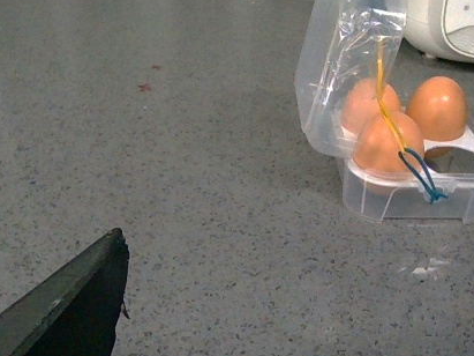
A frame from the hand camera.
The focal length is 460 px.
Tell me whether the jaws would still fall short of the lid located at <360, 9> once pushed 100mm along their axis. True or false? True
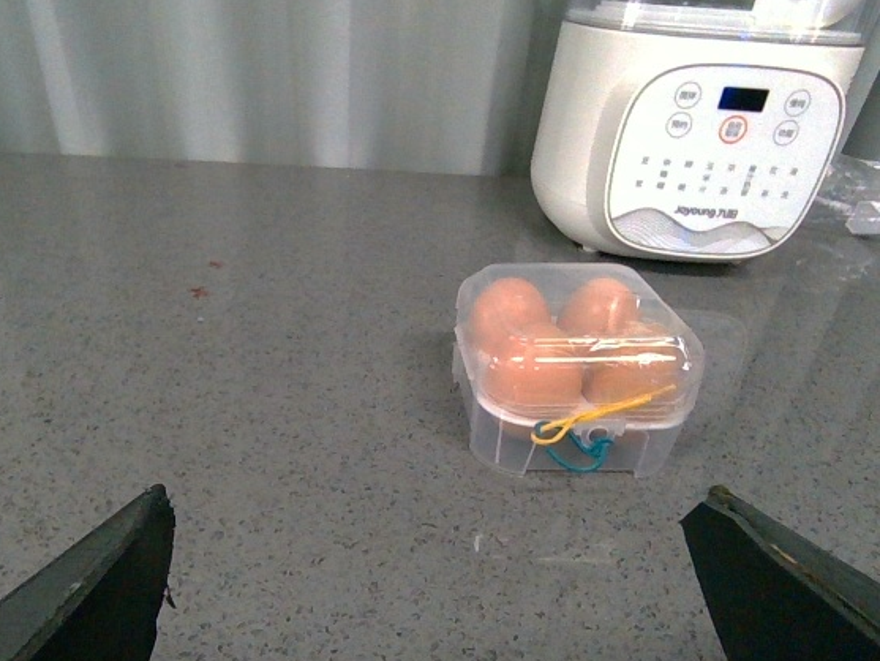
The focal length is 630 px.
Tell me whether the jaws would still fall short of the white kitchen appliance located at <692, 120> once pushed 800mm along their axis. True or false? False
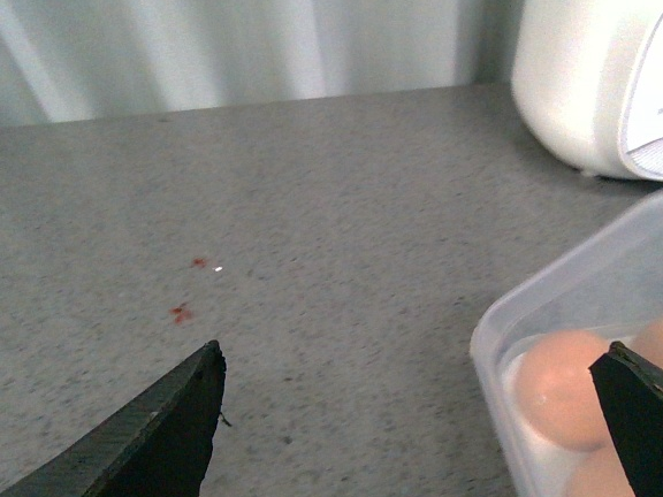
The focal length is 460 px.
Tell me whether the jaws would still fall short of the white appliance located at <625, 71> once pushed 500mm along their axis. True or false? False
